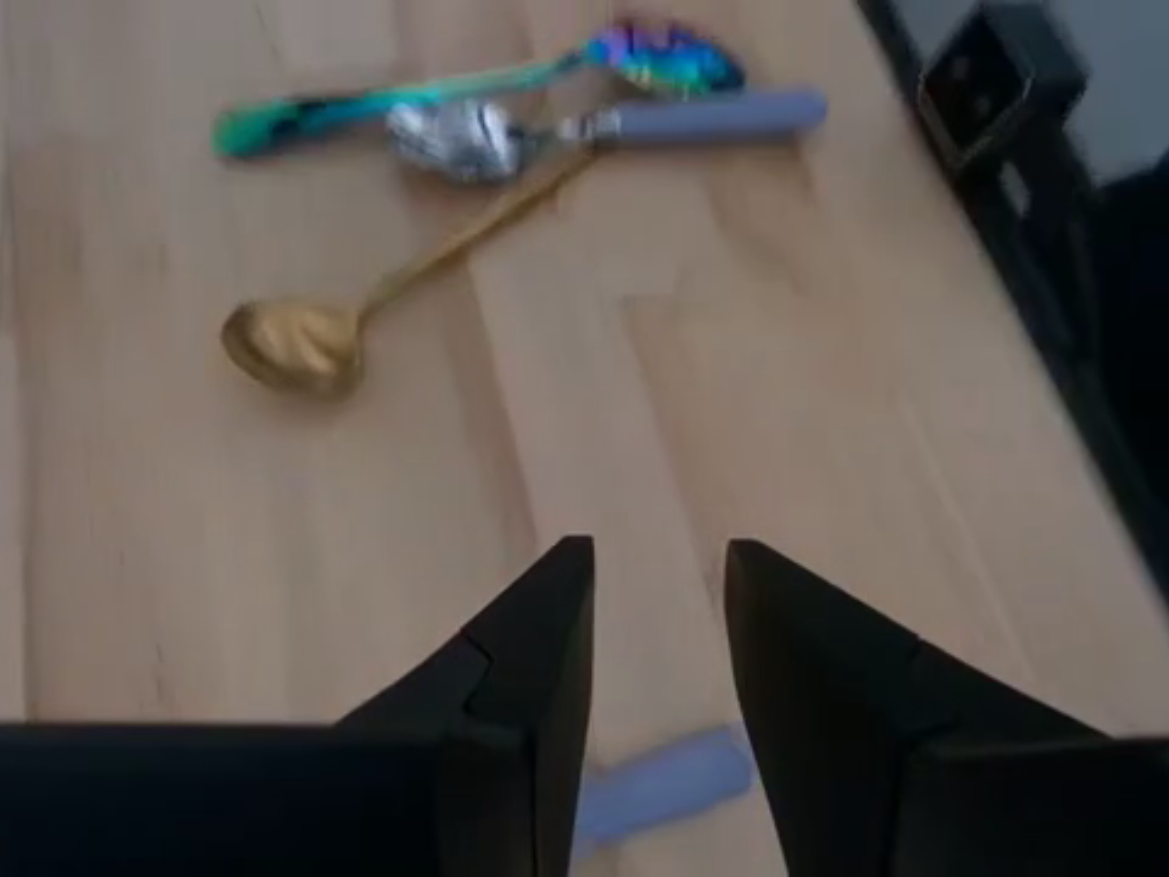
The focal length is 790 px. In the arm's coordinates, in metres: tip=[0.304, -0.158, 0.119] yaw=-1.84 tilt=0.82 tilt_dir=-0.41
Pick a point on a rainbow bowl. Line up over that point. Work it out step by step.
Rainbow bowl: pixel (663, 49)
Where the gripper would land: (572, 711)
Error right in the image ~ 0.027 m
Error up in the image ~ 0.238 m
Image right, in the arm's axes = (cos(yaw), sin(yaw)) = (cos(-1.84), sin(-1.84)) = (-0.266, -0.964)
Image up, in the arm's axes = (-sin(yaw), cos(yaw)) = (0.964, -0.266)
Move = error right * image right + error up * image up = 0.027 * (-0.266, -0.964) + 0.238 * (0.964, -0.266) = (0.222, -0.089) m
New position = tip + move = (0.304, -0.158) + (0.222, -0.089) = (0.526, -0.247) m
Length of the move = sqrt(0.222**2 + (-0.089)**2) = 0.239 m
Lined up already (within 0.02 m)? 0.239 >= 0.02, so no
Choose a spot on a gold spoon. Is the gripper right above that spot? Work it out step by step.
Gold spoon: pixel (342, 310)
Where the gripper would land: (572, 711)
Error right in the image ~ -0.077 m
Error up in the image ~ 0.119 m
Image right, in the arm's axes = (cos(yaw), sin(yaw)) = (cos(-1.84), sin(-1.84)) = (-0.266, -0.964)
Image up, in the arm's axes = (-sin(yaw), cos(yaw)) = (0.964, -0.266)
Move = error right * image right + error up * image up = -0.077 * (-0.266, -0.964) + 0.119 * (0.964, -0.266) = (0.135, 0.043) m
New position = tip + move = (0.304, -0.158) + (0.135, 0.043) = (0.439, -0.115) m
Length of the move = sqrt(0.135**2 + 0.043**2) = 0.142 m
Lined up (within 0.02 m)? 0.142 >= 0.02, so no
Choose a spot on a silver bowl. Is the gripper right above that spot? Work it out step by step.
Silver bowl: pixel (454, 142)
Where the gripper would land: (572, 711)
Error right in the image ~ -0.047 m
Error up in the image ~ 0.181 m
Image right, in the arm's axes = (cos(yaw), sin(yaw)) = (cos(-1.84), sin(-1.84)) = (-0.266, -0.964)
Image up, in the arm's axes = (-sin(yaw), cos(yaw)) = (0.964, -0.266)
Move = error right * image right + error up * image up = -0.047 * (-0.266, -0.964) + 0.181 * (0.964, -0.266) = (0.187, -0.003) m
New position = tip + move = (0.304, -0.158) + (0.187, -0.003) = (0.491, -0.161) m
Length of the move = sqrt(0.187**2 + (-0.003)**2) = 0.187 m
Lined up (within 0.02 m)? 0.187 >= 0.02, so no
